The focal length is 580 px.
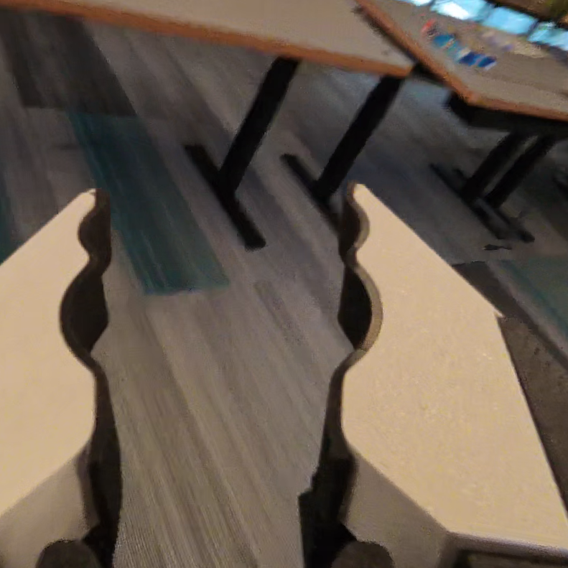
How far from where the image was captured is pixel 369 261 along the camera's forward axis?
0.350ft

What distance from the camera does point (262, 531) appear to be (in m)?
1.334

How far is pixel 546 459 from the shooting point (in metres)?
0.075

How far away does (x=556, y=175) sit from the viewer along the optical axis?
4073 mm

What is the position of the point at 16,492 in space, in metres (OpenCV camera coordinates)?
(-0.031, 0.024, 0.066)

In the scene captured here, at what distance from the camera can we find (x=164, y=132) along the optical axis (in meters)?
2.272

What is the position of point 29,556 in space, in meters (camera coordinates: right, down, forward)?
(-0.030, 0.031, 0.067)

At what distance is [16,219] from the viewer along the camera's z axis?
1604 millimetres

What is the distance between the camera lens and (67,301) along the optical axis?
0.306 ft

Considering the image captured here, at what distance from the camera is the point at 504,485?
0.072 meters

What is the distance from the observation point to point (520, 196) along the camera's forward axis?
3501 mm
